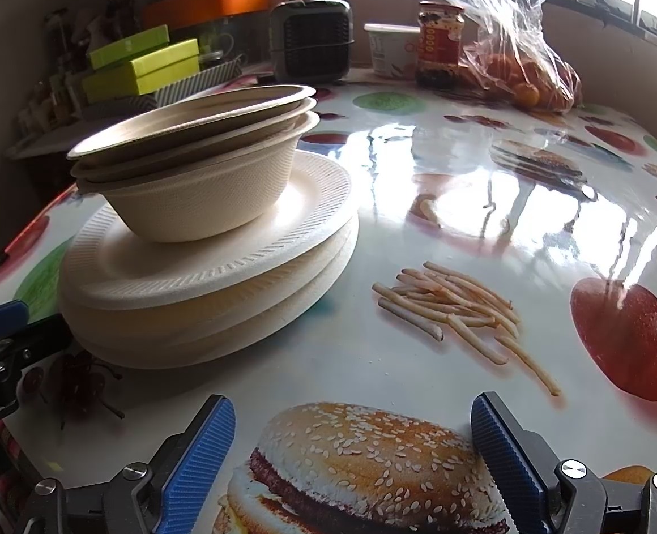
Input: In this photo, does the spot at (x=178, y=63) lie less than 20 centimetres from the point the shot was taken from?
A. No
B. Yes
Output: A. No
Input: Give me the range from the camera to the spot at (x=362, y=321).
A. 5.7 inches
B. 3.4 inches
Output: A. 5.7 inches
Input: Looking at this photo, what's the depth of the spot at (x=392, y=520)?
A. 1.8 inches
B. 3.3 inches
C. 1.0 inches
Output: B. 3.3 inches
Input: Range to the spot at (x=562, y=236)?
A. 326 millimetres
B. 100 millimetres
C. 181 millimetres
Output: C. 181 millimetres
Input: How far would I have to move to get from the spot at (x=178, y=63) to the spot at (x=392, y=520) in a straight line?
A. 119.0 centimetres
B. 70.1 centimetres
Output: B. 70.1 centimetres
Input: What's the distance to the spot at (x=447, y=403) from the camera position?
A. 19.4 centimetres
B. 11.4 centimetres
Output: B. 11.4 centimetres
